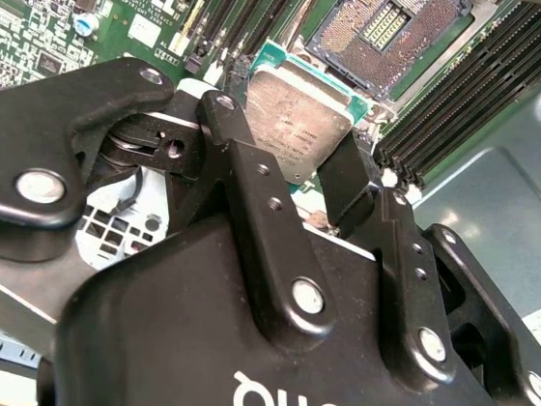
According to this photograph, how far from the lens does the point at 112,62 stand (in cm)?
10.0

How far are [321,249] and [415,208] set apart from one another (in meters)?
0.171

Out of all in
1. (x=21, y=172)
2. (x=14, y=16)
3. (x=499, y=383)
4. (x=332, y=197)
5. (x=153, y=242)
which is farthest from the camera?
(x=153, y=242)

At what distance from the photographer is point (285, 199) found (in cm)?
8.8

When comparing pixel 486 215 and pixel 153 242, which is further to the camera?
pixel 153 242

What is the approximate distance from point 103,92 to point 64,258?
42 mm

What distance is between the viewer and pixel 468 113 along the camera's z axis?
20.5cm

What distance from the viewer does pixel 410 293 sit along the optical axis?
86 millimetres

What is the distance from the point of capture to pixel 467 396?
0.081 meters

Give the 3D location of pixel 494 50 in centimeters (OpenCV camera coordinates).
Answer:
(10.9, -7.4, 18.5)

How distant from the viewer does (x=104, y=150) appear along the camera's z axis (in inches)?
3.97

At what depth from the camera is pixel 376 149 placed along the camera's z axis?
0.722 ft

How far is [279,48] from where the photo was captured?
0.131m

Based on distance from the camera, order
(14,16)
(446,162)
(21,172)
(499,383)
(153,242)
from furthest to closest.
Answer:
1. (153,242)
2. (446,162)
3. (14,16)
4. (499,383)
5. (21,172)

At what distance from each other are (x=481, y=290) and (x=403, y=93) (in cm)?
12.2

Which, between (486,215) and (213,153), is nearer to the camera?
(213,153)

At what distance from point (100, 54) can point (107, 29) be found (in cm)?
1.4

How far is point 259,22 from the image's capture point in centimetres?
17.7

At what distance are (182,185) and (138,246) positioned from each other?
17.4 cm

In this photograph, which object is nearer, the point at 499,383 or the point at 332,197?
the point at 499,383

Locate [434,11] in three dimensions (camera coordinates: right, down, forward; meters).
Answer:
(0.074, -0.087, 0.172)

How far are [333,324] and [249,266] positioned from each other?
0.73 inches

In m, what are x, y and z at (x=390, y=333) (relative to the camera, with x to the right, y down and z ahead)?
(0.024, 0.026, 0.078)
